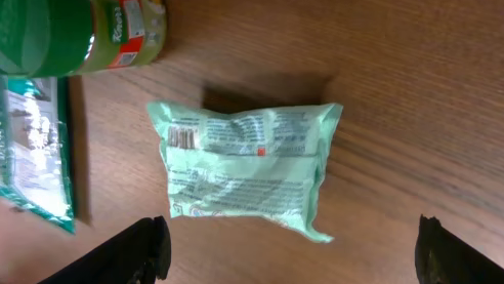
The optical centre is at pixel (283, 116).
> Give the vector from the gripper fingertips to the green-lidded jar in mm, in the camera frame with x right, y down, z forward.
(-106, -84, 65)
> I'm trying to figure out where the thin green packet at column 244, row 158 is compared to the tips of the gripper fingers. Can you give me x, y, z in mm? The axes follow the camera: x right, y down, z forward.
(-22, -11, 96)
